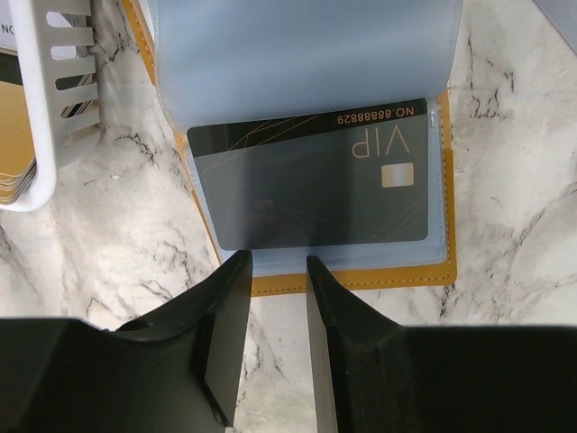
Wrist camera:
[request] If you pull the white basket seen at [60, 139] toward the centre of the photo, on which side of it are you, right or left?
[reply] Right.
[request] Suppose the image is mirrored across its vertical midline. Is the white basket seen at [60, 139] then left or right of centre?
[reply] Right.
